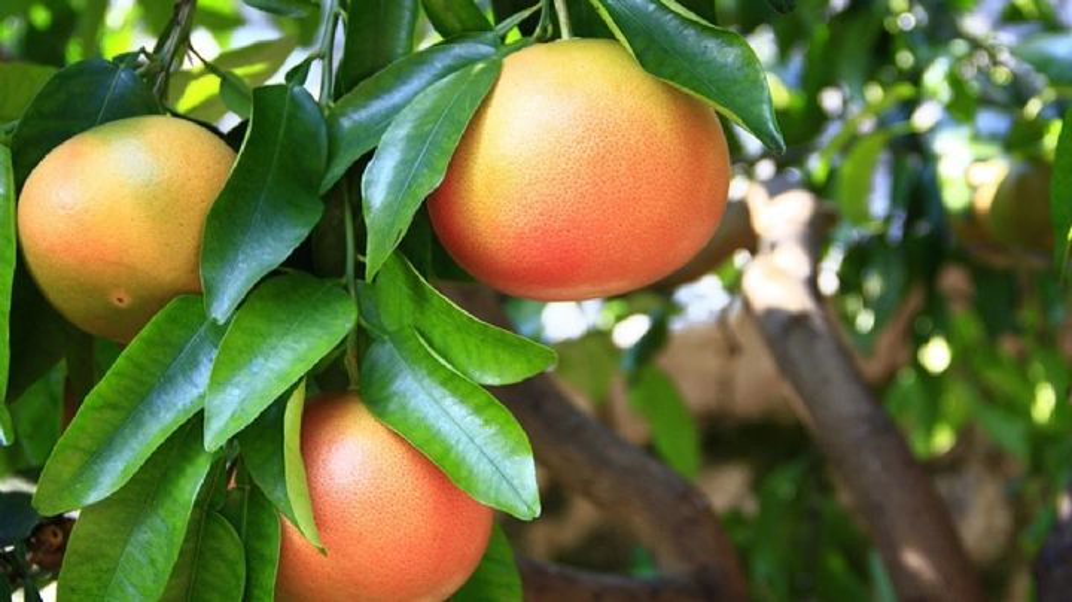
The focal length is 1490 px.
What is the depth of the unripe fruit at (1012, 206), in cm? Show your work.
Endpoints: (1022, 160), (1022, 250)
Physical size: about 7.4 cm
Size in the image = 250 - 160 = 90 px
Depth = focal length * physical size / size in the image = 1490 * 7.4 / 90 = 122.5 cm
